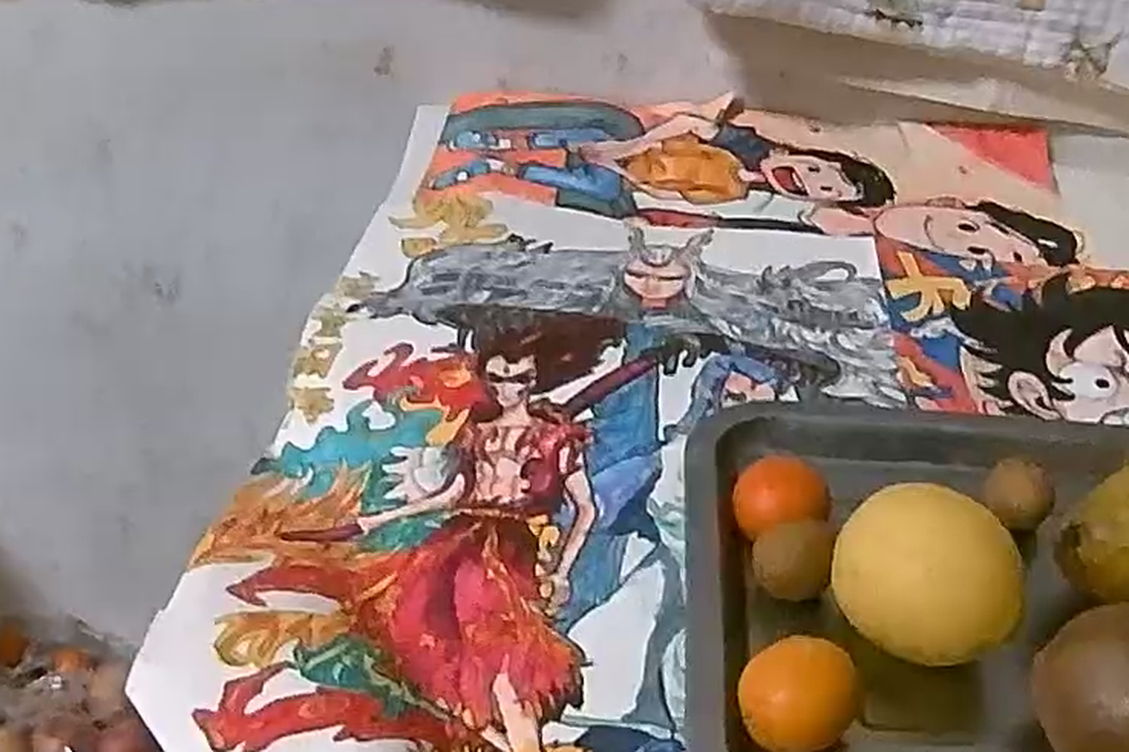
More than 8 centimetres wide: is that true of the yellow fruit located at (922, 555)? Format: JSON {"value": false}
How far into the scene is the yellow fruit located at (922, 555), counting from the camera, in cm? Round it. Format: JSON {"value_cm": 33}
